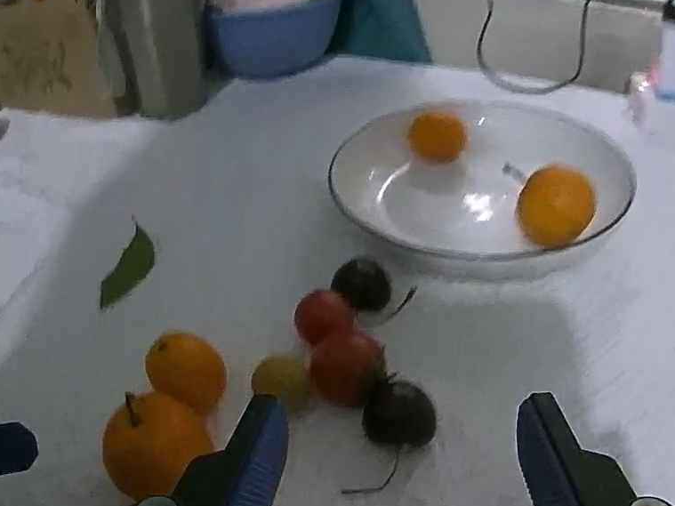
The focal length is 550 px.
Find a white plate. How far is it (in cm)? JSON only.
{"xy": [451, 215], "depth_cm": 31.4}
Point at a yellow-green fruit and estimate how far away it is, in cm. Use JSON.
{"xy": [283, 376], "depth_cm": 21.2}
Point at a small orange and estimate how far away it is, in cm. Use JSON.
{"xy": [184, 364], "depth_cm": 20.4}
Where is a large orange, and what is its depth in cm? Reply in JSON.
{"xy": [154, 432], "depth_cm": 17.5}
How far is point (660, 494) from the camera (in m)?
0.18
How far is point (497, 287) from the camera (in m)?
0.27
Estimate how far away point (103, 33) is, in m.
0.40
